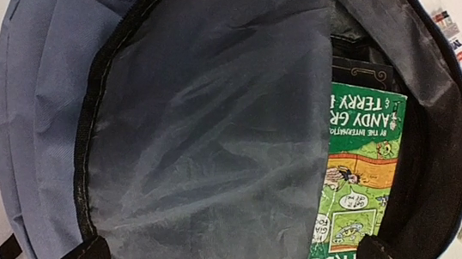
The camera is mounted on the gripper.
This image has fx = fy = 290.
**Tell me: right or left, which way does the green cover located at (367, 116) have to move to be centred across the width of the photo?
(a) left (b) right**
(a) left

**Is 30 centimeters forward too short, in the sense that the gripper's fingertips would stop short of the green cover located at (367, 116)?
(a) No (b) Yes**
(a) No

